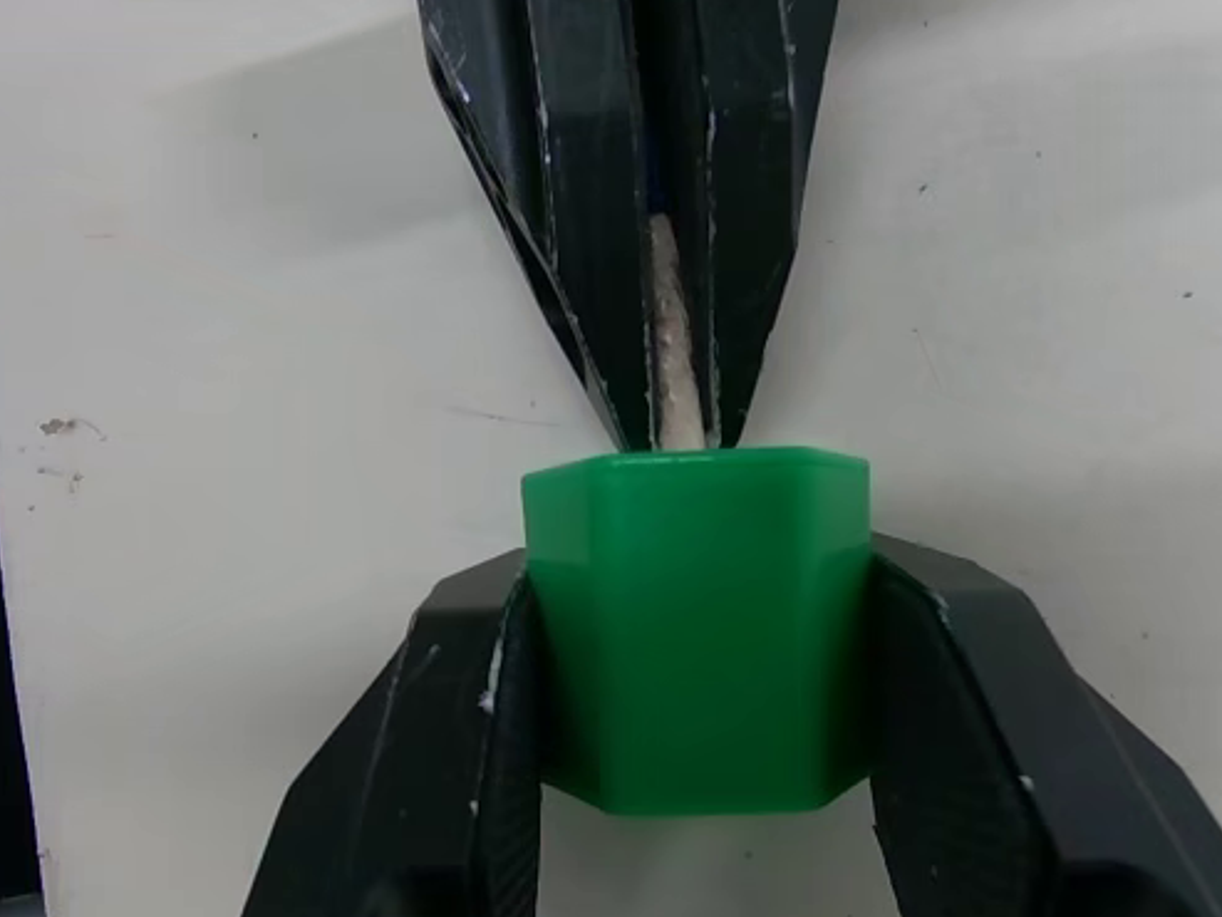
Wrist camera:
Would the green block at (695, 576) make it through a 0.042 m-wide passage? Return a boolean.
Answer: True
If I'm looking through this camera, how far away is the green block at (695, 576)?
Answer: About 8 cm
